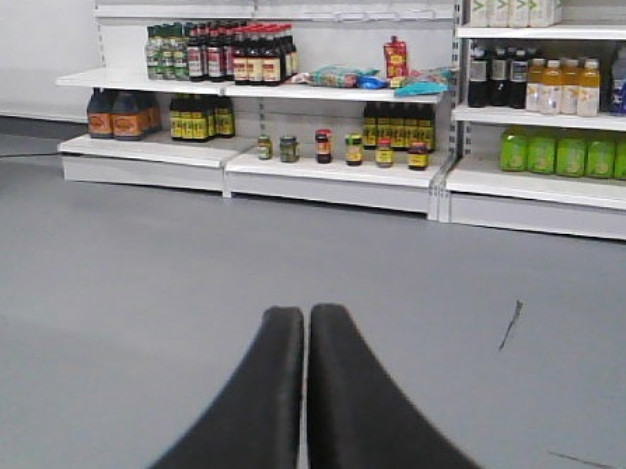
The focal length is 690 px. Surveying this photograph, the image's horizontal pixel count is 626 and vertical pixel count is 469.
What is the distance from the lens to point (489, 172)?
260.4cm

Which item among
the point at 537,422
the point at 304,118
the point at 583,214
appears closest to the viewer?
the point at 537,422

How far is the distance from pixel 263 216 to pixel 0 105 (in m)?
1.986

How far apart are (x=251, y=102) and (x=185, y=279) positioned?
3.816 feet

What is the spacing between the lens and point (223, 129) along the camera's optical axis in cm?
316.6

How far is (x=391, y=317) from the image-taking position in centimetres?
196.3

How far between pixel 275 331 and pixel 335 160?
274.7 centimetres

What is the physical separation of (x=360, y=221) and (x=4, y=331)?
1.259m

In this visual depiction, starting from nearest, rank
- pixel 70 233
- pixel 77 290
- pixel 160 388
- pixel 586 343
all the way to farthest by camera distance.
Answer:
1. pixel 160 388
2. pixel 586 343
3. pixel 77 290
4. pixel 70 233

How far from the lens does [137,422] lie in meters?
1.581

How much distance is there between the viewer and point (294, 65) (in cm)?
286.2

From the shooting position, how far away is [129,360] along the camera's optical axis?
1.805m

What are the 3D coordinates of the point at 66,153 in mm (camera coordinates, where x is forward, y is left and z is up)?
(3154, 1130, 373)

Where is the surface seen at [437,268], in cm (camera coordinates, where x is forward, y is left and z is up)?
(223.3, -39.7, -10.7)

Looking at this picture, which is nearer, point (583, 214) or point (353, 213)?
point (583, 214)

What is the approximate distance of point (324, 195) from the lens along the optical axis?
271.0 centimetres

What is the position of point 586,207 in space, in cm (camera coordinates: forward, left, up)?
(234.7, -91.4, 9.1)

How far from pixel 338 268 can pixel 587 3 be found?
1304 millimetres

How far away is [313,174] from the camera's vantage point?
2.698 metres

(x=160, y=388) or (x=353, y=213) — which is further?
(x=353, y=213)

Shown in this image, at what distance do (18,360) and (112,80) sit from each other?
5.375 feet

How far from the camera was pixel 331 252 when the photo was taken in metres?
2.356

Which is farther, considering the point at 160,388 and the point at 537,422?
the point at 160,388
